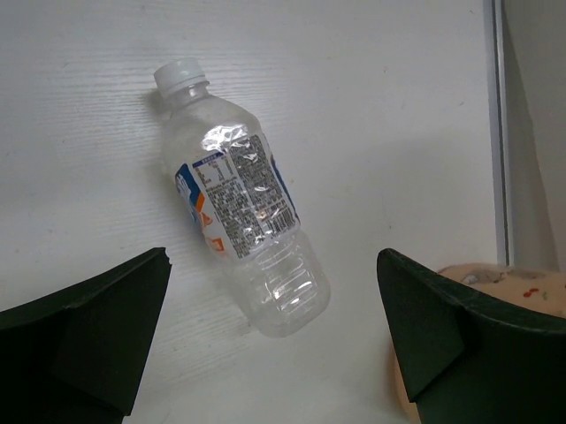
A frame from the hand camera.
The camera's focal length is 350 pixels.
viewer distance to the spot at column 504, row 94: 0.443 metres
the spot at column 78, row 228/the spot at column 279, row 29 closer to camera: the spot at column 78, row 228
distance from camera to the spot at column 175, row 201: 0.258 metres
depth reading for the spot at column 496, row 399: 0.068 metres
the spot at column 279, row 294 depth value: 0.242 metres
